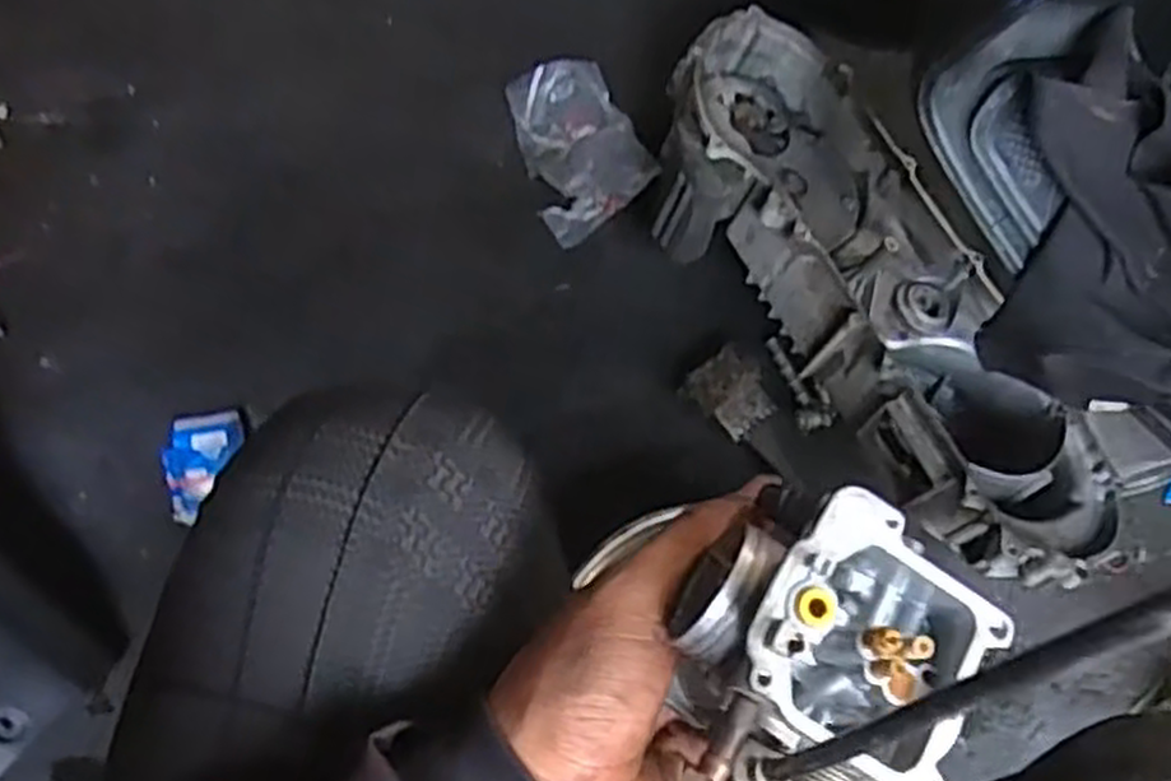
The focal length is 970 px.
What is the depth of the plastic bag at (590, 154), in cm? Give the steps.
Edges: (521, 75), (610, 219)
Actual size ≈ 14.1 cm
Size in the image = √((610 − 521)² + (219 − 75)²) = 169 px
Distance from the camera = focal length × actual size / size in the image = 970 × 14.1 / 169 = 80.9 cm
